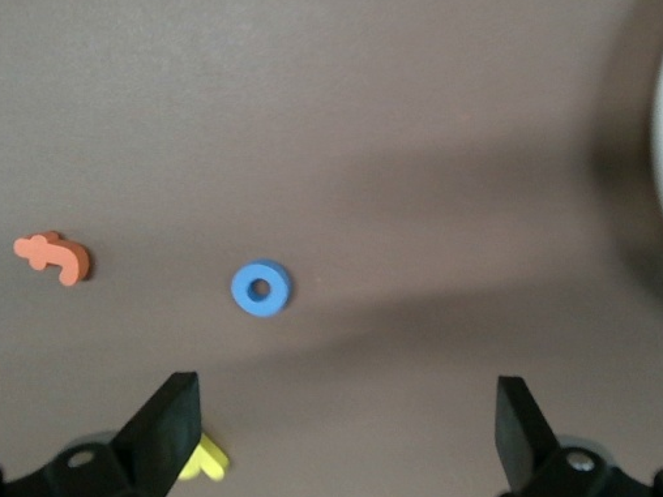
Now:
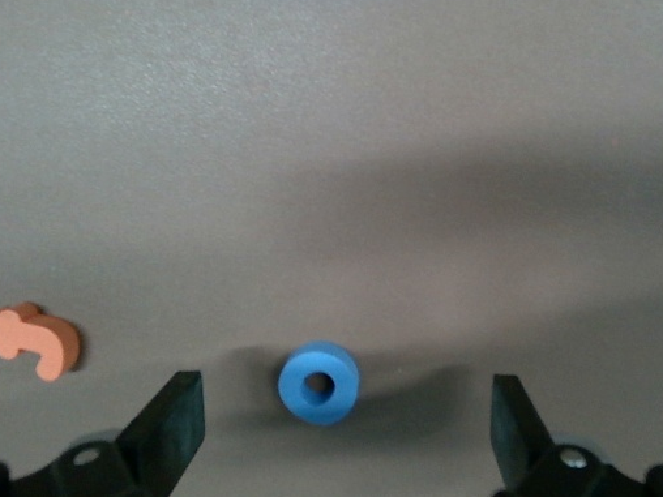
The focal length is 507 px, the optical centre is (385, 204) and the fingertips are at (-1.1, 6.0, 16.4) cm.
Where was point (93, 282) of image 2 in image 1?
[98, 216]
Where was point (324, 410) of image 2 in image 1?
[263, 305]
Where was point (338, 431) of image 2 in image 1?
[274, 322]
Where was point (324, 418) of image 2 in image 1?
[263, 311]
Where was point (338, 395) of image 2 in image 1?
[273, 296]
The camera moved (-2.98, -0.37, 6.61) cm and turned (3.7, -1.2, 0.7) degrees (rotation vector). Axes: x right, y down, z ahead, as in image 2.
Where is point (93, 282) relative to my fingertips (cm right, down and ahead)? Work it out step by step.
Same point in image 1: (98, 216)
Lens distortion: small
Without the rotation = (98, 216) rotated by (-3.7, 1.2, -0.7) degrees = (111, 252)
Disparity in y = 252 − 282 = -30 px
Pixels from centre = 252 − 204 = 48 px
Depth = (focal length × move down − pixels from centre × move ahead) ÷ disparity = (507 × (-0.37) − 48 × 6.61) ÷ (-30) = (-187.59 − 317.28) ÷ (-30) = -504.87 ÷ (-30) = 16.8 cm
Right of the camera = (x − centre x) × depth ÷ focal length = (93 − 385) × 16.8 ÷ 507 = -9.7 cm
Down from the camera = (y − centre y) × depth ÷ focal length = (282 − 204) × 16.8 ÷ 507 = 2.6 cm
From the fingertips = (right, down, depth) − fingertips = (-9.7, 2.6, 16.8) − (-1.1, 6.0, 16.4) = (-8.6, -3.4, 0.4) cm
Between the fingers? no
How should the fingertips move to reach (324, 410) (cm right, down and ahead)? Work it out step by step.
Same point in image 1: (263, 305)
Lens distortion: small
Without the rotation = (263, 305) rotated by (-3.7, 1.2, -0.7) degrees = (274, 340)
Disparity in y = 340 − 410 = -70 px
Pixels from centre = 340 − 204 = 136 px
Depth = (focal length × move down − pixels from centre × move ahead) ÷ disparity = (507 × (-0.37) − 136 × 6.61) ÷ (-70) = (-187.59 − 898.96) ÷ (-70) = -1086.55 ÷ (-70) = 15.5 cm
Right of the camera = (x − centre x) × depth ÷ focal length = (324 − 385) × 15.5 ÷ 507 = -1.9 cm
Down from the camera = (y − centre y) × depth ÷ focal length = (410 − 204) × 15.5 ÷ 507 = 6.3 cm
From the fingertips = (right, down, depth) − fingertips = (-1.9, 6.3, 15.5) − (-1.1, 6.0, 16.4) = (-0.8, 0.3, -0.9) cm
Between the fingers? yes
